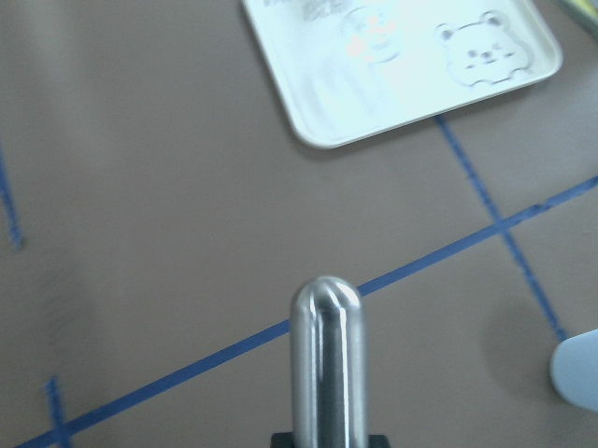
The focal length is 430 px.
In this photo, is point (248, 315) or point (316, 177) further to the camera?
point (316, 177)

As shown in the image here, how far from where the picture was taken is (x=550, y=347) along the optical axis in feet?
1.263

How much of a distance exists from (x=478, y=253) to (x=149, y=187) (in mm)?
307

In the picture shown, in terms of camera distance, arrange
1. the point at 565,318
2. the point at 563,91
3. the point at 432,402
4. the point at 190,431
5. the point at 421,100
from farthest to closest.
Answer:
the point at 563,91
the point at 421,100
the point at 565,318
the point at 432,402
the point at 190,431

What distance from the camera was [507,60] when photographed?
0.477 meters

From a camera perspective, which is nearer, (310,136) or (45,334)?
(45,334)

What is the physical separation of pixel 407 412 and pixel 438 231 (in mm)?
162

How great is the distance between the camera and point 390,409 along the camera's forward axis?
353 mm

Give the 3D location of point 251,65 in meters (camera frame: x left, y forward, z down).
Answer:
(0.048, 0.438, -0.162)

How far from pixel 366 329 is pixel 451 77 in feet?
0.924

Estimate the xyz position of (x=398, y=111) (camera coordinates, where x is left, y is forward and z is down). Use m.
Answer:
(-0.100, 0.439, -0.116)

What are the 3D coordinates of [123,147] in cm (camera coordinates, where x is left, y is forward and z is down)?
(15.9, 39.4, -7.2)

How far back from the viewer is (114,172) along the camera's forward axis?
385mm

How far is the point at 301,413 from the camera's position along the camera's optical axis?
0.354ft

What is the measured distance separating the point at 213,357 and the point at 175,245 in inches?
3.91

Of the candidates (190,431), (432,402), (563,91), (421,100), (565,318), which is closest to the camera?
(190,431)

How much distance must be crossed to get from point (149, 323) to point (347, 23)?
359 millimetres

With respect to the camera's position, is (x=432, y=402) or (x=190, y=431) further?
(x=432, y=402)

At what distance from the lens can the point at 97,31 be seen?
1.403ft

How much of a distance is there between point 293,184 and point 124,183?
0.150m

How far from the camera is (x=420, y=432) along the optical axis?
350mm

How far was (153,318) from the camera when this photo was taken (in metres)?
0.351

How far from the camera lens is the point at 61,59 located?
1.355 feet
